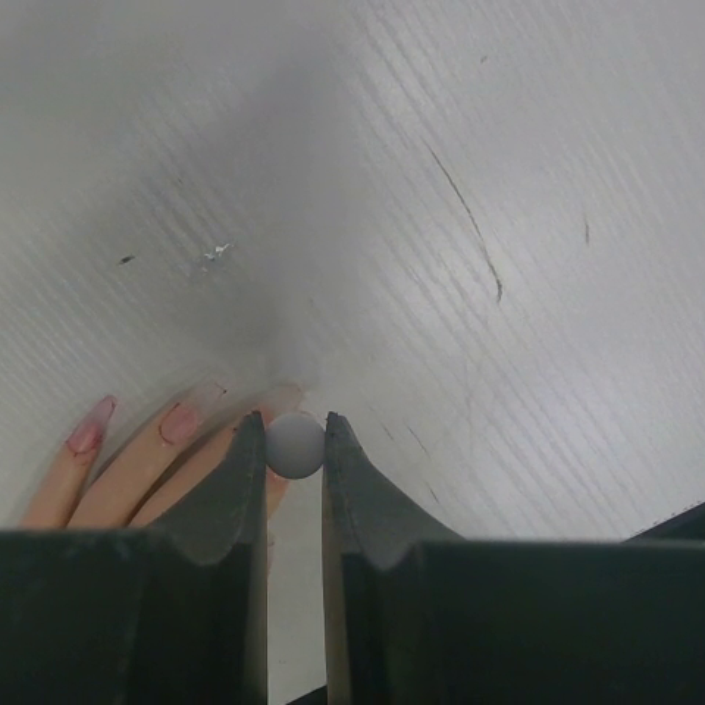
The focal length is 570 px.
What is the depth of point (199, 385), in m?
0.177
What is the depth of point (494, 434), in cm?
18.5
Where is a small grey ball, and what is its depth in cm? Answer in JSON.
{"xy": [294, 434], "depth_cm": 13.6}
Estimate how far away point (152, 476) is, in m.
0.177
